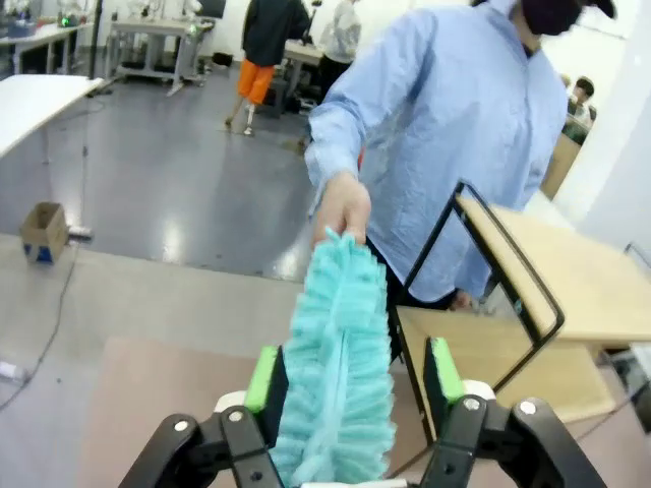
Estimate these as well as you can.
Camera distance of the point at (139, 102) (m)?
About 3.498m

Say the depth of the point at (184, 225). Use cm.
About 214.5cm

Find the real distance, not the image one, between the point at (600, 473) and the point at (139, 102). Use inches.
About 177.2in

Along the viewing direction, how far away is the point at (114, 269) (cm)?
About 170.1cm

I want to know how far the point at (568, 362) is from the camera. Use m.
About 0.503m

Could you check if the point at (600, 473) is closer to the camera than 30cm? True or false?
False

